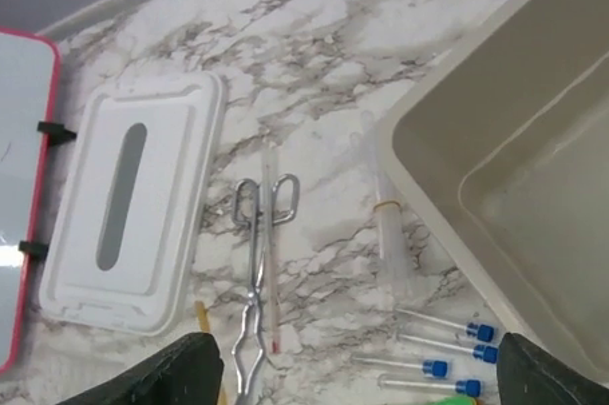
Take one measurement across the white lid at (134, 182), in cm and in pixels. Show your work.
True size ≈ 28.4 cm
Edges: (105, 326), (156, 79)
Apparent size = √((156 - 105)² + (326 - 79)²) = 252 px
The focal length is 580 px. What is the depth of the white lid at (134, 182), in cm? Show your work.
Distance from the camera = focal length · true size / apparent size = 580 · 28.4 / 252 = 65.4 cm
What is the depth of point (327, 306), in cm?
51.5
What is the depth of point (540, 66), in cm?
38.0
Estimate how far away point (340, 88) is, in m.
0.558
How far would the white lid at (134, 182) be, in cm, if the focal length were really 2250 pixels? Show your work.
Distance from the camera = focal length · true size / apparent size = 2250 · 28.4 / 252 = 253.6 cm
